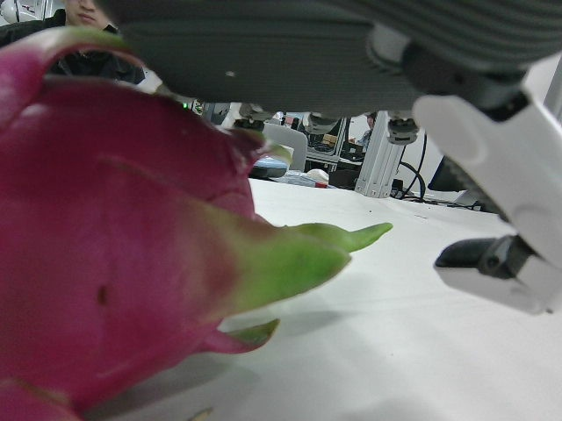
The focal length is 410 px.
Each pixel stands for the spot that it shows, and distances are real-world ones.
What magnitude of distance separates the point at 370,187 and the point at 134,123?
676mm

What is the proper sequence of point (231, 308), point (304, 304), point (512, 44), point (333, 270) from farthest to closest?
point (304, 304) > point (333, 270) > point (231, 308) > point (512, 44)

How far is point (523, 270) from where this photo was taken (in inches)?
3.91

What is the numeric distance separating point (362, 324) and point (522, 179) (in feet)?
0.580

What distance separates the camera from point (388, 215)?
614 mm

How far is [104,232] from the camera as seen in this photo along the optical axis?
0.089 meters

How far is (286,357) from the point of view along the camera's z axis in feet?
0.619

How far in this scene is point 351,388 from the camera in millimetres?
179

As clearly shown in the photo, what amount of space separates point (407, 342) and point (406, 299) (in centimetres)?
6.7

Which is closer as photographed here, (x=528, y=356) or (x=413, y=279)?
(x=528, y=356)

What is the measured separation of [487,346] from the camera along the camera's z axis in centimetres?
25.3

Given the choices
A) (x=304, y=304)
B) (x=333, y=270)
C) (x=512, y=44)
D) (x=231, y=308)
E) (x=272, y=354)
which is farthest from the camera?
(x=304, y=304)

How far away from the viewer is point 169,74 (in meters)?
0.098

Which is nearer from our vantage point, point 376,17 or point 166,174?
point 376,17

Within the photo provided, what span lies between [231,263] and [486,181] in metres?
0.069

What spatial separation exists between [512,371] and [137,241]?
0.756 feet

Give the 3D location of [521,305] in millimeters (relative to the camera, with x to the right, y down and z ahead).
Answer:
(63, 26, 107)

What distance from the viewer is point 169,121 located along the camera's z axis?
109 millimetres

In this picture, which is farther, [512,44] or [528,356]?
[528,356]

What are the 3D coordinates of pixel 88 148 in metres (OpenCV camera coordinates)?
(-0.043, -0.013, 0.089)

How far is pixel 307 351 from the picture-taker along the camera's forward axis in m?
0.198

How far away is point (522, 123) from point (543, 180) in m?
0.012

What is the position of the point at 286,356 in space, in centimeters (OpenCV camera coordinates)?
(0.2, 6.9, 18.9)
